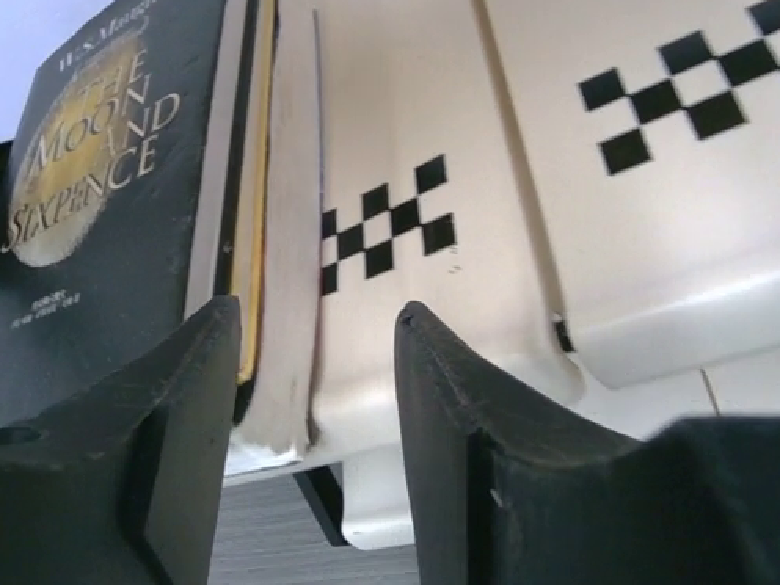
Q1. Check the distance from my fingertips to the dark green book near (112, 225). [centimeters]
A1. Approximately 10.9 cm.

